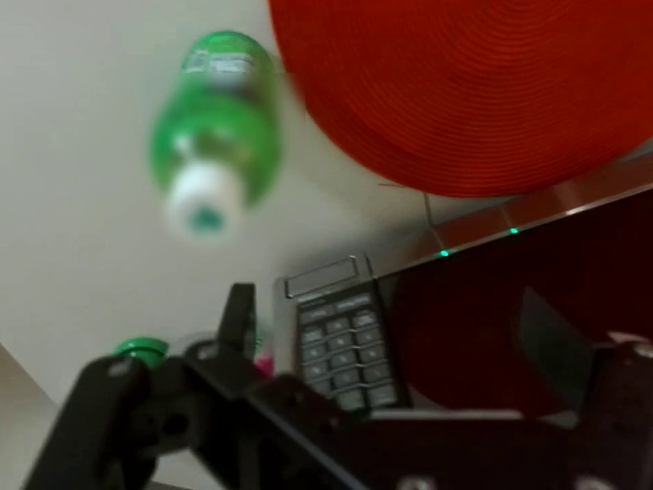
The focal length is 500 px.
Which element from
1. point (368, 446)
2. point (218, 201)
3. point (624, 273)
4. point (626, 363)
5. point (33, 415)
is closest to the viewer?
point (368, 446)

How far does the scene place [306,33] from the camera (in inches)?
14.15

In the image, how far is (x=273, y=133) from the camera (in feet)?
0.90

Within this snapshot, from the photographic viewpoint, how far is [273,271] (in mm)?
483

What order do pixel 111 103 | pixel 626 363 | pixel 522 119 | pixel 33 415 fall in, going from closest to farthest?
1. pixel 626 363
2. pixel 111 103
3. pixel 522 119
4. pixel 33 415

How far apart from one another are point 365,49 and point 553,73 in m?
0.15

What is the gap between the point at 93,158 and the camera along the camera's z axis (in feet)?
1.30

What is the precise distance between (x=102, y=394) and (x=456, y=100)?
36.8 cm

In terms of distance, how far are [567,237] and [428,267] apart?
0.340 feet

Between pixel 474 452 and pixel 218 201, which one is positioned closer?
pixel 474 452

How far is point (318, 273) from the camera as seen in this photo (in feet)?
1.46

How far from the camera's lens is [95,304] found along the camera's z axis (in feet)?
1.59

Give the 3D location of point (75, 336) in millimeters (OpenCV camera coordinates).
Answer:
(-262, 95, 506)

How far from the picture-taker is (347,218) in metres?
0.46

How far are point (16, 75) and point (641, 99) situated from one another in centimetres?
48.5

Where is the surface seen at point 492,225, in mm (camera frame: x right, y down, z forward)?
(135, -16, 419)

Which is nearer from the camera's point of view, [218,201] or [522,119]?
[218,201]

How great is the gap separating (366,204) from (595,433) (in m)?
0.37

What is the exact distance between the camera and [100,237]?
44.0cm

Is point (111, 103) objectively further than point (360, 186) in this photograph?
No

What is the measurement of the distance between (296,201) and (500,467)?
369 mm

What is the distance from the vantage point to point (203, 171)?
229 millimetres

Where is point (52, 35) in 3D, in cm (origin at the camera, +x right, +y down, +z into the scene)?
(-19.3, -14.8, 34.1)
